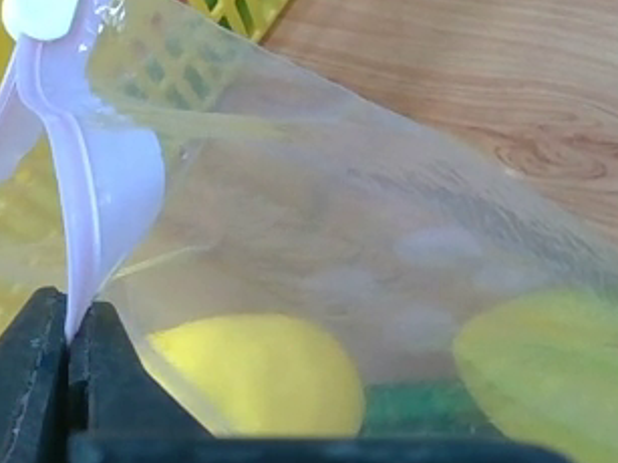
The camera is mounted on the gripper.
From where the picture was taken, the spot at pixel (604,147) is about 425 mm away.
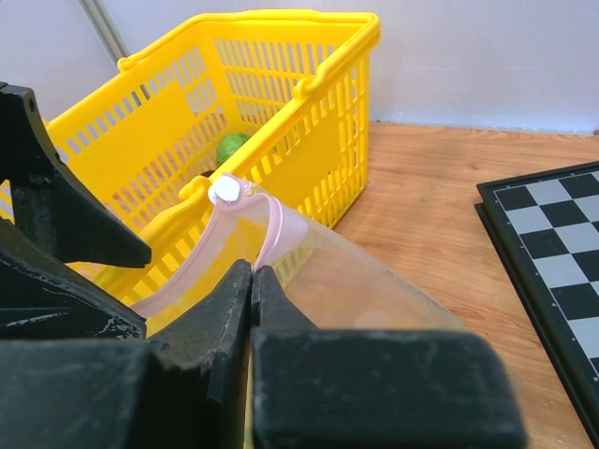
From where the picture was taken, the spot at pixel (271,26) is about 518 mm away.
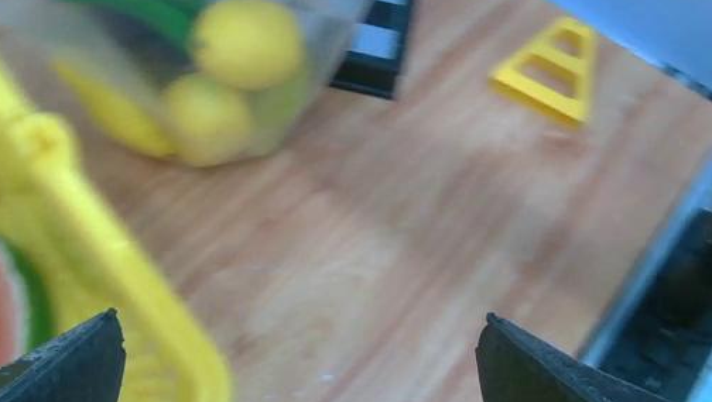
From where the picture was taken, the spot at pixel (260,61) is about 433 mm away.
